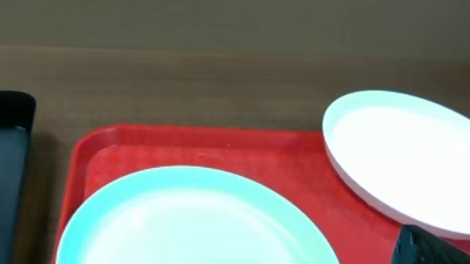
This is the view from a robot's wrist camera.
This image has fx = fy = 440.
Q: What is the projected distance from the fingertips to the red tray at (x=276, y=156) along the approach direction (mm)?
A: 287 millimetres
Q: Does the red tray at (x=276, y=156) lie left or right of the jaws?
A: Right
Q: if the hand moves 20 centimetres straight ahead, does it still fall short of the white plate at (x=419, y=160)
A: Yes
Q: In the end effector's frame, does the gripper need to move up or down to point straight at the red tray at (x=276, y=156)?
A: Down
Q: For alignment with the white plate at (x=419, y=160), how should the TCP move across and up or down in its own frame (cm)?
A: Right 24.3 centimetres, down 17.8 centimetres
